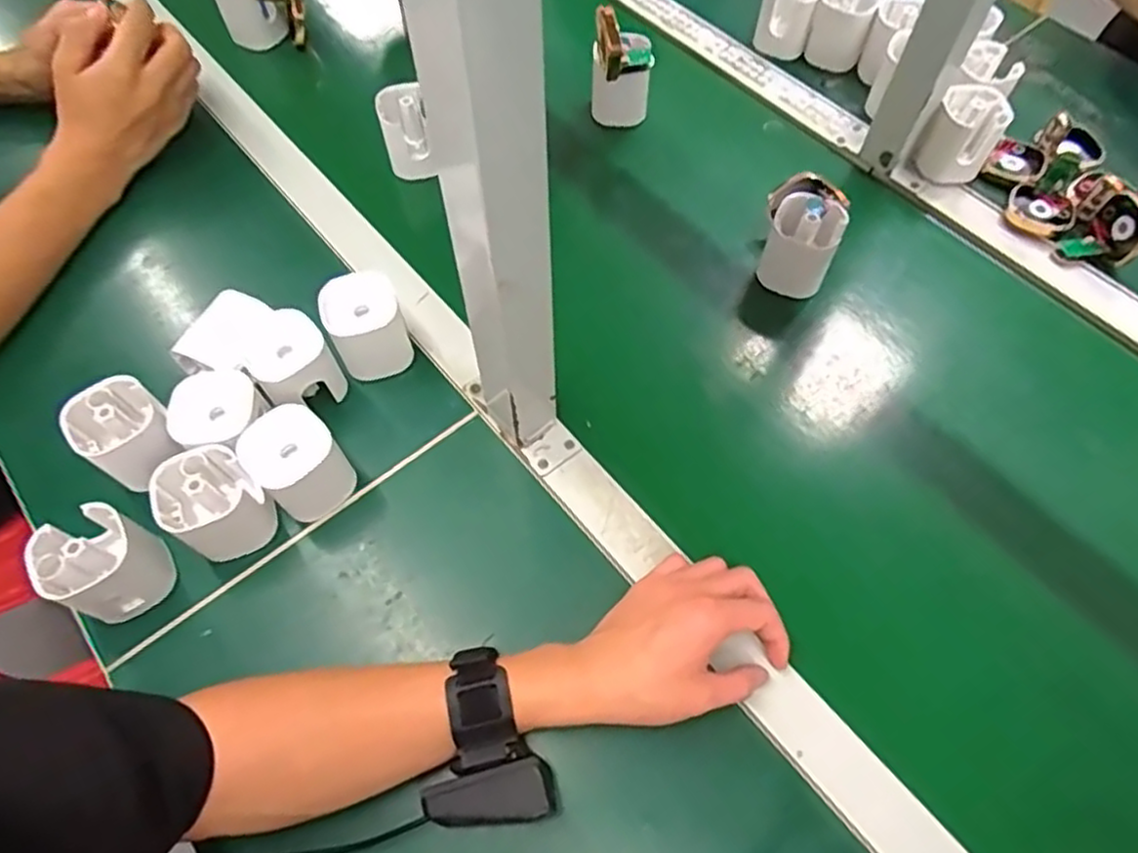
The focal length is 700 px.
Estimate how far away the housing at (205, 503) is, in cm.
45.8
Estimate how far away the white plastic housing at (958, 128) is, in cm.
62.3
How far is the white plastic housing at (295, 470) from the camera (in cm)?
47.4
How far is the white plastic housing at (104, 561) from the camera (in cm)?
44.3
